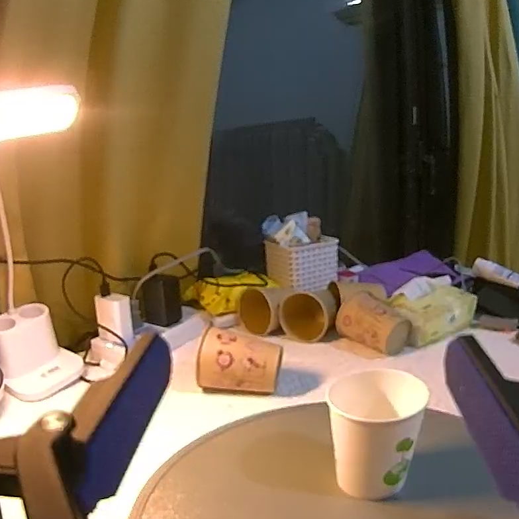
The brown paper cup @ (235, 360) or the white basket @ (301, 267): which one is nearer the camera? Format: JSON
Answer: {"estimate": "brown paper cup"}
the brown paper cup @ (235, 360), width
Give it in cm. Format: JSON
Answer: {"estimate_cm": 8.6}
